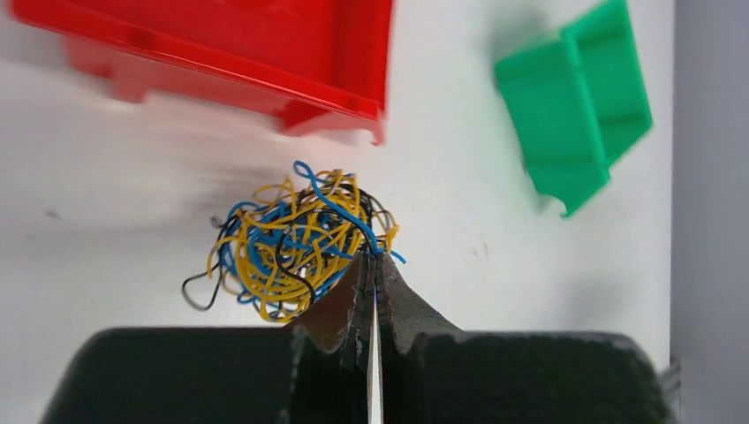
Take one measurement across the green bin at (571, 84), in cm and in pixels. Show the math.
Physical size ≈ 13.6 cm
Opposite edges: (557, 30), (608, 178)
Size in the image = √((608 - 557)² + (178 - 30)²) = 157 px
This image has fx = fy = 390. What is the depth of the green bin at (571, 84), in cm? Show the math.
Distance from the camera = focal length × physical size / size in the image = 390 × 13.6 / 157 = 33.8 cm
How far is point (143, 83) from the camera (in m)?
0.175
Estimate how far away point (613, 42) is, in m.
0.366
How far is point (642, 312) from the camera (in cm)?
58.5
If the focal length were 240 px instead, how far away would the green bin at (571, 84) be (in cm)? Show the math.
Distance from the camera = focal length × physical size / size in the image = 240 × 13.6 / 157 = 20.8 cm
